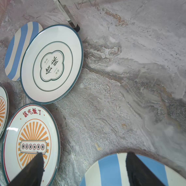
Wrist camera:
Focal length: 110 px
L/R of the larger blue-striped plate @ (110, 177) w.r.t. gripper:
right
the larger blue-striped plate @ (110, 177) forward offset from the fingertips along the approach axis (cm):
4.9
